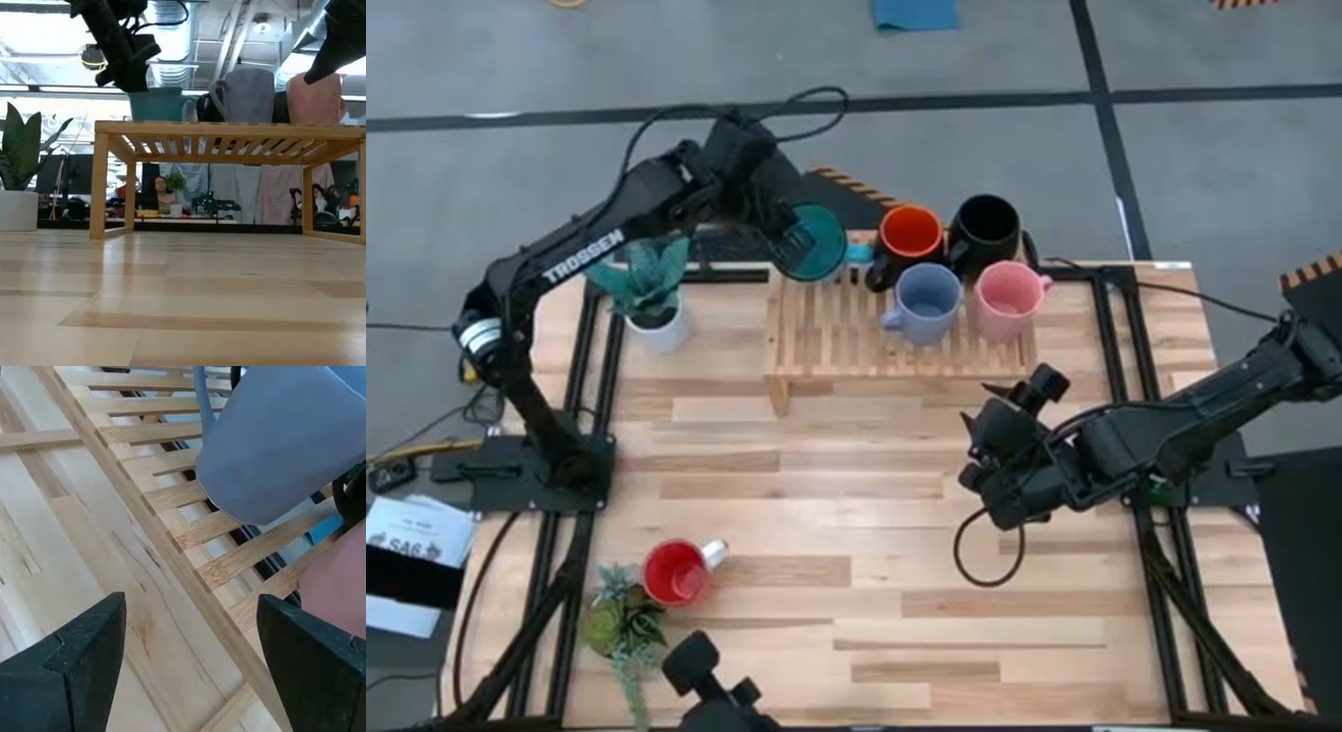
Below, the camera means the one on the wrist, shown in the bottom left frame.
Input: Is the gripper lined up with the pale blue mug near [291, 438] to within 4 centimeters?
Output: No
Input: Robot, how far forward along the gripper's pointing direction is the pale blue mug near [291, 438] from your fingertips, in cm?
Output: 8.7 centimeters
